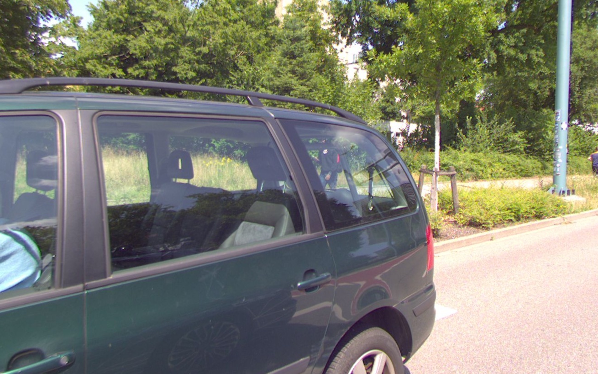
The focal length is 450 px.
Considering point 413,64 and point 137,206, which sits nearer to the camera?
point 137,206

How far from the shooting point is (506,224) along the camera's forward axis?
9.47 meters

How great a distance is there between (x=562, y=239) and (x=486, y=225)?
4.14 feet

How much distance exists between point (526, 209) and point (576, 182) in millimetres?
6139

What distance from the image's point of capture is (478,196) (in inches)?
383

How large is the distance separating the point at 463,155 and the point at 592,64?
23512 millimetres

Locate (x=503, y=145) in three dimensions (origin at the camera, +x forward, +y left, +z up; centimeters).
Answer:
(2406, -1067, 210)

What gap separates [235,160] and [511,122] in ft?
83.2

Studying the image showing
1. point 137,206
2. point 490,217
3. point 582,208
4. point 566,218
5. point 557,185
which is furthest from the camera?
point 557,185

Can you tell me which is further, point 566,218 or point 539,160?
point 539,160

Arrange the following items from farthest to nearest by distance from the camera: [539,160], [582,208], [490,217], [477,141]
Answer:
[539,160]
[477,141]
[582,208]
[490,217]

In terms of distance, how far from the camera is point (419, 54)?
851 centimetres

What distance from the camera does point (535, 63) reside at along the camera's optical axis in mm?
23776

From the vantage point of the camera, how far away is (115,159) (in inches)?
58.7

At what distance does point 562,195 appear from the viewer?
11706 mm

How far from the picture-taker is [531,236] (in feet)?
28.4

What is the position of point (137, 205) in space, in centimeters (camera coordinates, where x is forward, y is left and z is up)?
(303, 109, -12)

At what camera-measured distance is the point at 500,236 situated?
8.62m

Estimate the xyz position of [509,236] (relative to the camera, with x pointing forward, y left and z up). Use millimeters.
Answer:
(8706, -3918, -869)

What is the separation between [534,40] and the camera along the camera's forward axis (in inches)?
935

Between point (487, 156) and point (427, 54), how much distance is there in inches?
630

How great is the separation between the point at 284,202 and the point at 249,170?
70.2 inches

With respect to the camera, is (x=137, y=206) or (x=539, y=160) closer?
(x=137, y=206)
